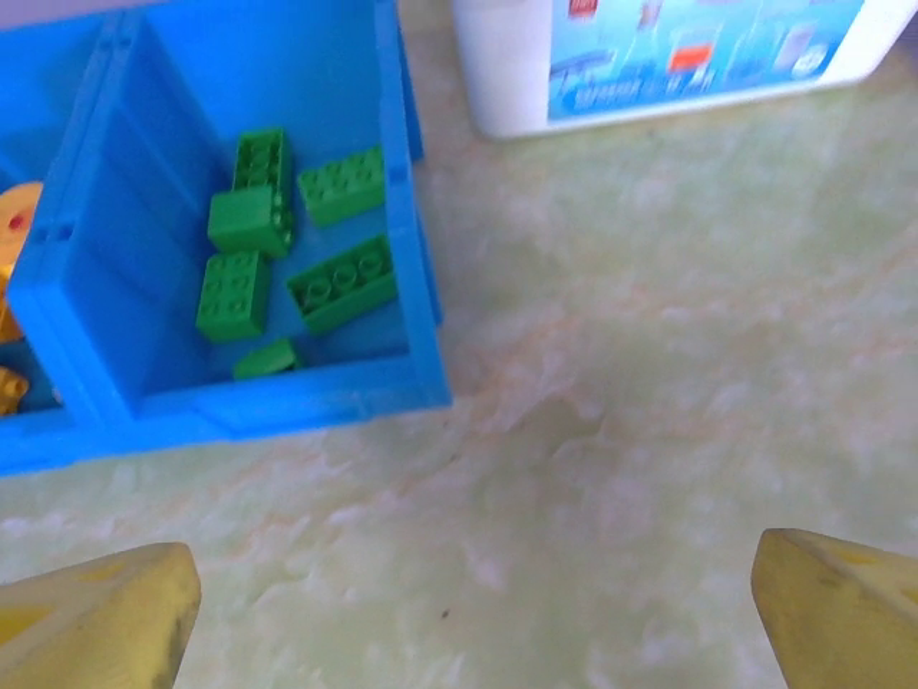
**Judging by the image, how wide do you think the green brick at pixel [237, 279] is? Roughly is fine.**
About 4 centimetres

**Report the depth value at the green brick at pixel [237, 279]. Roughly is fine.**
About 32 centimetres

